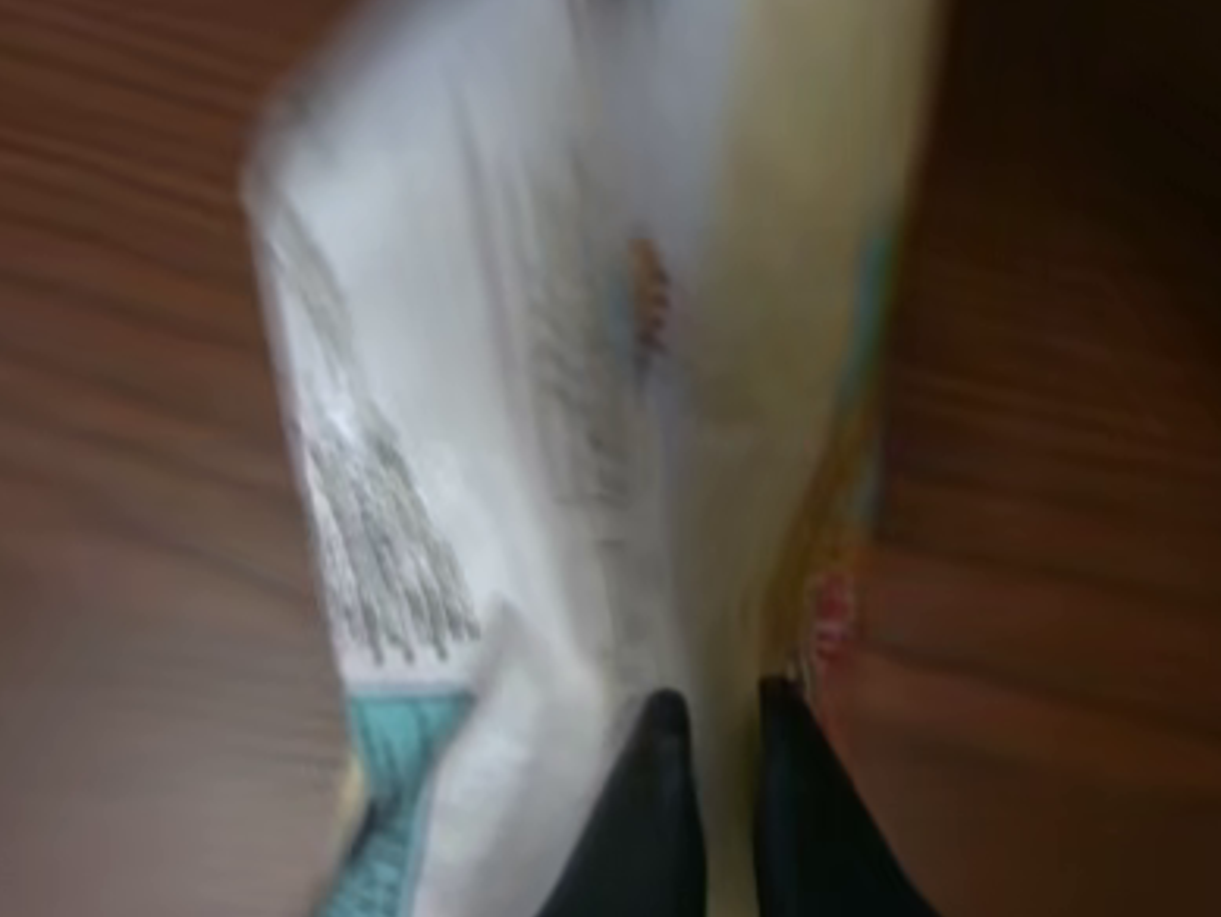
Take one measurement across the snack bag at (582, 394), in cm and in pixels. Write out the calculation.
True size ≈ 12.7 cm
Opposite edges: (275, 352), (869, 434)
Size in pixels = √((869 − 275)² + (434 − 352)²) = 600 px
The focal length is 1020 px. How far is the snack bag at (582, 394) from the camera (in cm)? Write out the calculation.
Distance from the camera = focal length × true size / size in pixels = 1020 × 12.7 / 600 = 21.6 cm
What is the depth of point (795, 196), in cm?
21.9
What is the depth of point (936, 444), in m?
0.234
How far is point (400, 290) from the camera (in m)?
0.196
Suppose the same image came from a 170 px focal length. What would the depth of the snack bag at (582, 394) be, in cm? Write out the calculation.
Distance from the camera = focal length × true size / size in pixels = 170 × 12.7 / 600 = 3.6 cm
